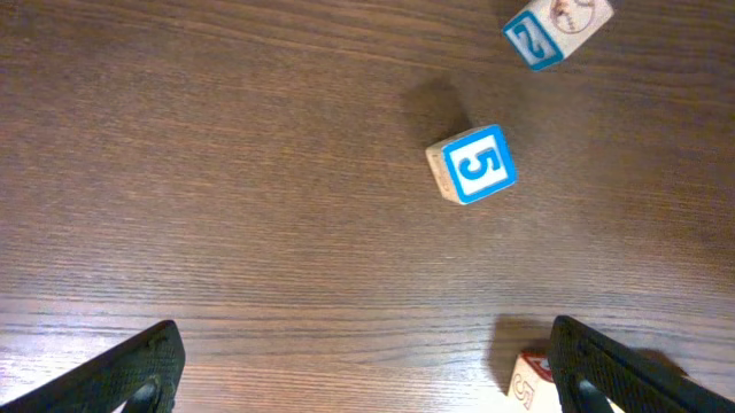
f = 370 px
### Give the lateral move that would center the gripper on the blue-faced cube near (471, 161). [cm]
right: 4.9

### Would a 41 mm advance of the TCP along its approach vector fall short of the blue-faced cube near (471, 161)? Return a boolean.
true

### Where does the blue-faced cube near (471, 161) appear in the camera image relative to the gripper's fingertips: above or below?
above

